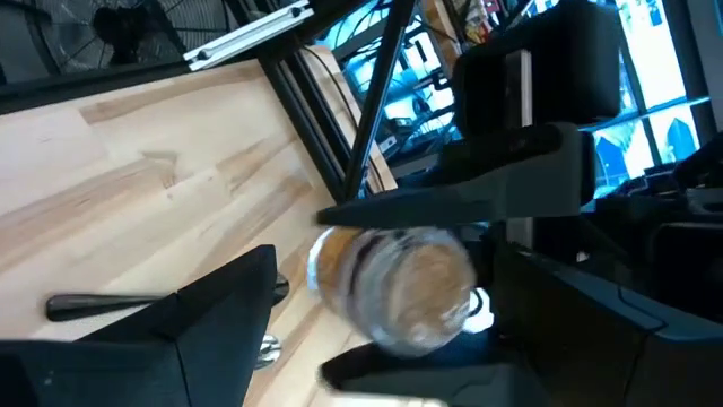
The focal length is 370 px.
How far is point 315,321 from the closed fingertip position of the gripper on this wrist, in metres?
0.367

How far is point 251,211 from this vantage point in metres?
0.413

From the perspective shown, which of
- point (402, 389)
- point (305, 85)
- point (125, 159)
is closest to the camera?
point (402, 389)

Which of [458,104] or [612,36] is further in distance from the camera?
[458,104]

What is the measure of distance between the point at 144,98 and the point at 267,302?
13.00 inches

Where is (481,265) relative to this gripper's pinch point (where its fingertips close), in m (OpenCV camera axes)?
(0.040, 0.008, 0.044)

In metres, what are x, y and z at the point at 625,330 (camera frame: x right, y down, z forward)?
(0.049, 0.024, 0.067)

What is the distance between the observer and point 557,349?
0.087 m

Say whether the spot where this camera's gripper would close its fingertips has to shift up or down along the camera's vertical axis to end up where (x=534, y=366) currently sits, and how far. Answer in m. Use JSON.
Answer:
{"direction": "down", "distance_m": 0.032}

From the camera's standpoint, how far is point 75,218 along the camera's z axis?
0.277m

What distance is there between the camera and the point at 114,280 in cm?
28.7

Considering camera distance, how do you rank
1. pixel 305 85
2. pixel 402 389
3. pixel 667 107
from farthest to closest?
pixel 667 107 → pixel 305 85 → pixel 402 389

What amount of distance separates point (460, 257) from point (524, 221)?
43 mm

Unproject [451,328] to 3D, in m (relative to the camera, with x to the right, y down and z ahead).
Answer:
(0.026, 0.036, 0.104)

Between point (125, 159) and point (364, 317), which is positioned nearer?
point (364, 317)

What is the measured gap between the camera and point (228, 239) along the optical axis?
1.250 feet

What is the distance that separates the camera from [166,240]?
328 millimetres

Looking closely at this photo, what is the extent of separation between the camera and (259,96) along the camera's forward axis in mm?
472

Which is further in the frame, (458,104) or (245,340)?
(458,104)

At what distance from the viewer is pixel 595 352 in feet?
0.243

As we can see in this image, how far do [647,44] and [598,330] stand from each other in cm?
415.4

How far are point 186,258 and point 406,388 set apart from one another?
29.4 centimetres

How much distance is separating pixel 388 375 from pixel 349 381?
1.1 centimetres

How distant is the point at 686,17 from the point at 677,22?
5.7cm

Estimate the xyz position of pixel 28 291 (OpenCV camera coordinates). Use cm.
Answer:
(-22.3, 6.0, 24.5)

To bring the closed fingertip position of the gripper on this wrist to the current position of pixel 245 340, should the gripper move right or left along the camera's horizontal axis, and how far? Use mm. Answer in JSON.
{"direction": "left", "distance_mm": 37}

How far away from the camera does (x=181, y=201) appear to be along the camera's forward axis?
1.146 ft
